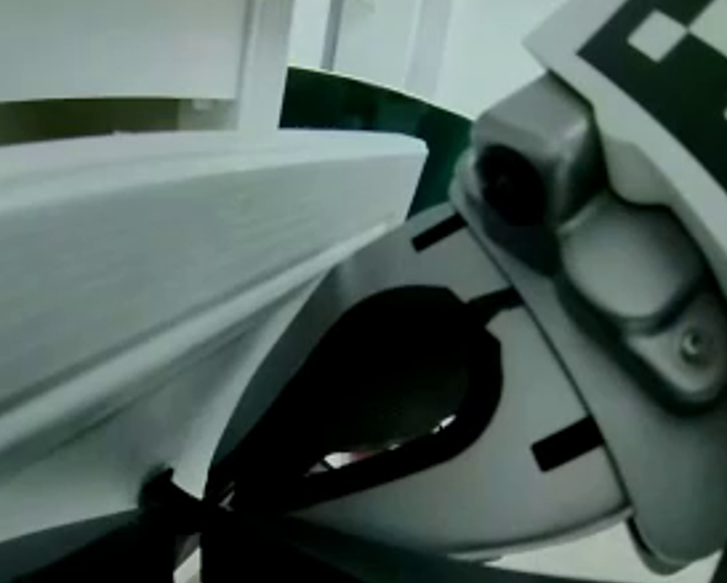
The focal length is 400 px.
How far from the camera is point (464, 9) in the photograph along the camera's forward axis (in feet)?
8.50

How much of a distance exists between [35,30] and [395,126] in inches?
12.63

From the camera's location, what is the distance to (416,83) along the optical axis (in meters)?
2.54

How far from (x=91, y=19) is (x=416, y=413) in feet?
0.60

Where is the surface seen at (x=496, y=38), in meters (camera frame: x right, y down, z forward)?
(1.046, -1.736, 2.795)

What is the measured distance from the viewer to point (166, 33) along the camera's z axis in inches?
5.89

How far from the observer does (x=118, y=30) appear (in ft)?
0.41

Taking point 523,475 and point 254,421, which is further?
point 254,421

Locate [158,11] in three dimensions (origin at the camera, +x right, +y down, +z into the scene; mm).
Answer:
(-76, -125, 140)

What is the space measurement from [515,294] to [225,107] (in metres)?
0.19

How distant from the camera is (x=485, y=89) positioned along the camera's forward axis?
9.630 feet

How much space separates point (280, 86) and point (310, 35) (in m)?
1.04

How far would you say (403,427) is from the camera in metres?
0.13

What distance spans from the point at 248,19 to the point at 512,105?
7.07 inches

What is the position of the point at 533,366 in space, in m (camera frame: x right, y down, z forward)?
(0.037, 0.015, 0.090)

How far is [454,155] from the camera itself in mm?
384

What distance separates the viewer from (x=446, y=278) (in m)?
0.11

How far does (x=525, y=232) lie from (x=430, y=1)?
287.0cm

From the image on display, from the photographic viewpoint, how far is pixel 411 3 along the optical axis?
5.621 feet
